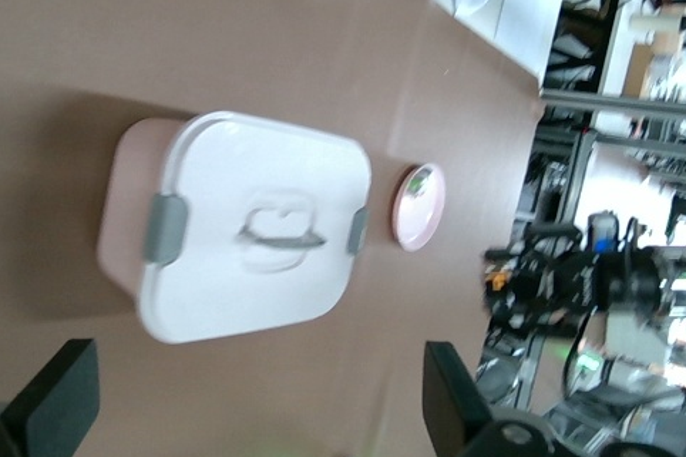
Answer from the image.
How far away is the box at (248, 228) from the hand's fingertips?
Distance is 42.6 cm.
